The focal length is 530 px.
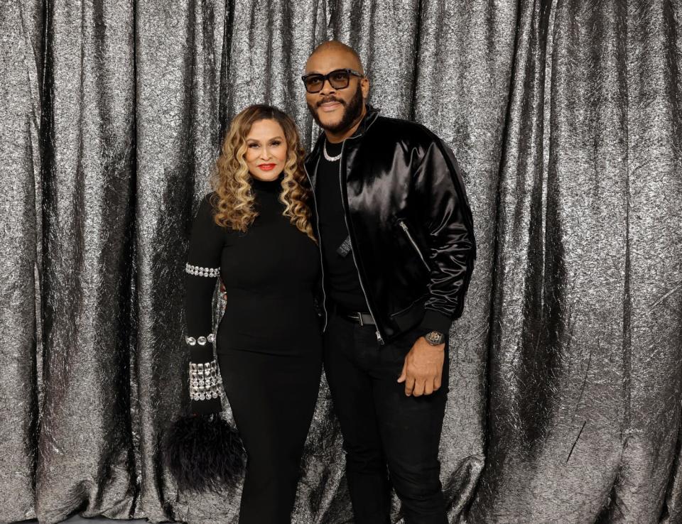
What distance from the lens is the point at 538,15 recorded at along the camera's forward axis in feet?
7.13

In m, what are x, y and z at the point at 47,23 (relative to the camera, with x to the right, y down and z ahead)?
(-1.29, -1.05, 2.31)

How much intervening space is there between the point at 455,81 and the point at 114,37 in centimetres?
147

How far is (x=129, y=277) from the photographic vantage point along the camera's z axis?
2398mm

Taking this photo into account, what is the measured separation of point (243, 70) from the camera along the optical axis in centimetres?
230

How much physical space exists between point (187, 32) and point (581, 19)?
5.38 feet

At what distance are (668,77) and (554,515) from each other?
6.17ft

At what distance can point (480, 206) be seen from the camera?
7.27 ft

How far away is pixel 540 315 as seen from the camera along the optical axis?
223cm

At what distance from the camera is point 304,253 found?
1804 mm

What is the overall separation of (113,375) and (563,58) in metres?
2.36

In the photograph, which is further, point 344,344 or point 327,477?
point 327,477

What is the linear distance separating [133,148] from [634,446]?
250 cm

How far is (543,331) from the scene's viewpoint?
224cm

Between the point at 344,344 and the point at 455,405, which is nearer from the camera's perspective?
the point at 344,344

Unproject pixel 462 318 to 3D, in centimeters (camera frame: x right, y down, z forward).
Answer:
(52, 24, 228)

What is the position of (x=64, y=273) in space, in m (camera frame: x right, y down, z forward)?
(-1.24, 0.05, 2.36)

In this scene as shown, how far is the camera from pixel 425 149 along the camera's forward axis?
1713mm

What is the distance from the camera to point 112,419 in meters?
2.39

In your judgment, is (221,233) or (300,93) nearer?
(221,233)

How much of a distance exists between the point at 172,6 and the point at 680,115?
7.05ft
